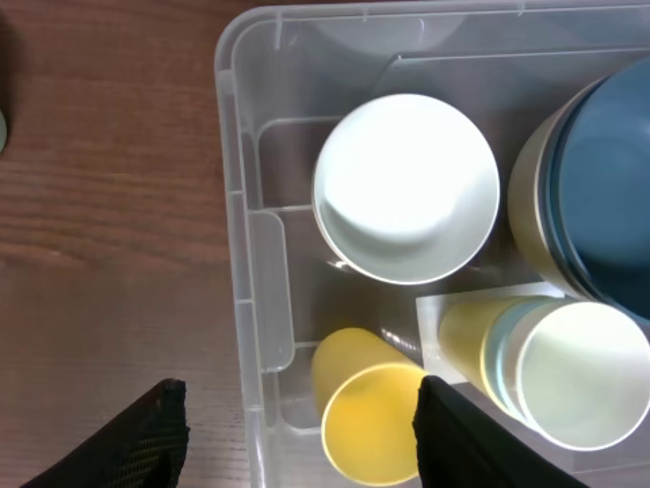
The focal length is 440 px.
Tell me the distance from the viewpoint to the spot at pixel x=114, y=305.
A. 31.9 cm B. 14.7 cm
A.
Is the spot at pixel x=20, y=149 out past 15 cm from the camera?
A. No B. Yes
B.
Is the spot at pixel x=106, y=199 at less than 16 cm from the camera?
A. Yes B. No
B.
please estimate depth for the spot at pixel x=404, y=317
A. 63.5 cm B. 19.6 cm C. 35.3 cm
C.
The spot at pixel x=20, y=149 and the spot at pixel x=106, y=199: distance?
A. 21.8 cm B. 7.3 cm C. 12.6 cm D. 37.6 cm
B.
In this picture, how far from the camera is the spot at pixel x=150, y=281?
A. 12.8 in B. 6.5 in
A.
